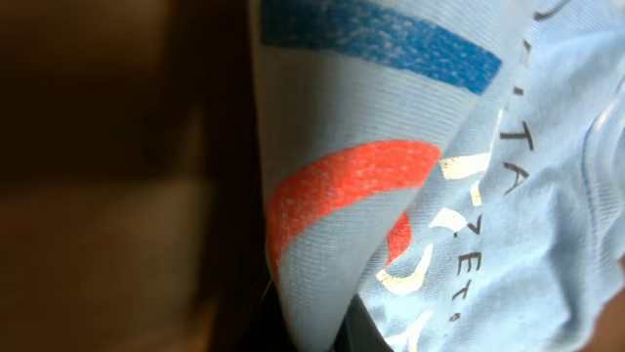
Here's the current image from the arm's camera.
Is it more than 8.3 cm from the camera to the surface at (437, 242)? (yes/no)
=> Yes
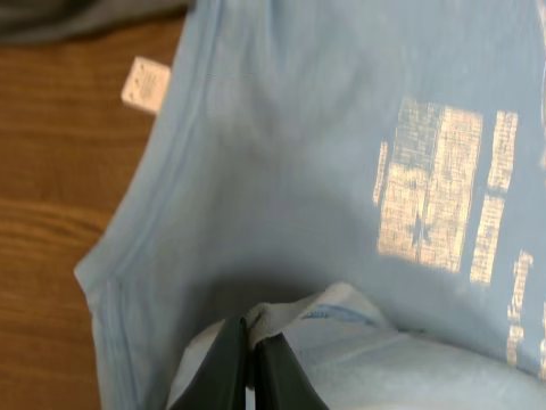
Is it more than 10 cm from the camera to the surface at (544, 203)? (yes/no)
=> Yes
